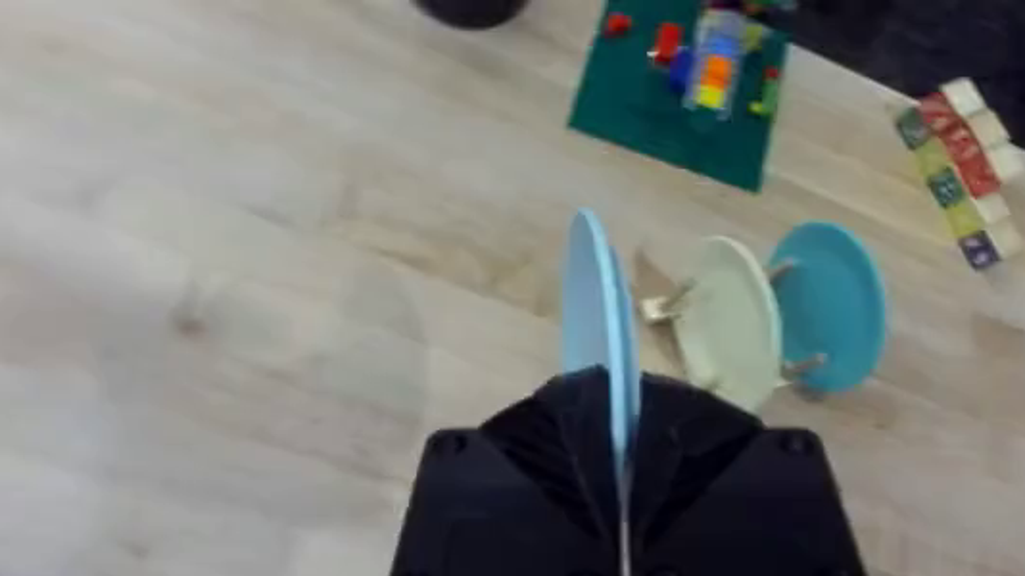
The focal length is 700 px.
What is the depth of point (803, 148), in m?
0.58
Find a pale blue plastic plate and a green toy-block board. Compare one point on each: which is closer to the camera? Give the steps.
Pale blue plastic plate: at (828, 290), depth ≈ 46.2 cm
Green toy-block board: at (632, 114), depth ≈ 54.5 cm
Compare the depths: 46.2 < 54.5
Answer: pale blue plastic plate
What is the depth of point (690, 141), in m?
0.55
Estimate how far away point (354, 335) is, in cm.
45.4
